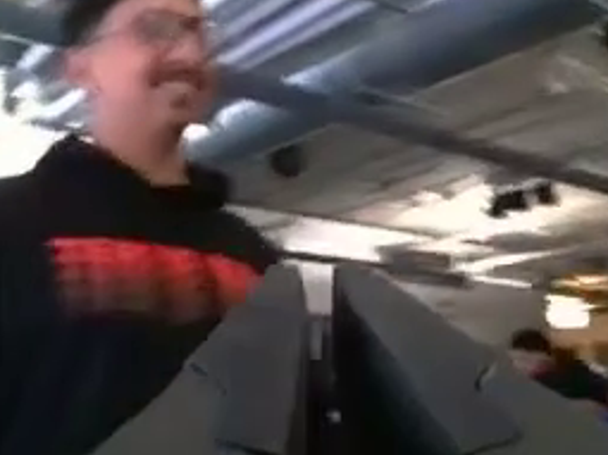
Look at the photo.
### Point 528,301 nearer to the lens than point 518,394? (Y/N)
N

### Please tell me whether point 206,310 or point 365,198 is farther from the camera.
Point 365,198, it's more distant.

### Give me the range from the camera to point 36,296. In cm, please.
Roughly 75.9 cm.

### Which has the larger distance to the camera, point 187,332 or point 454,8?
Farther: point 454,8

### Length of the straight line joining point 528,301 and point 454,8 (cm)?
They're about 264.5 cm apart.

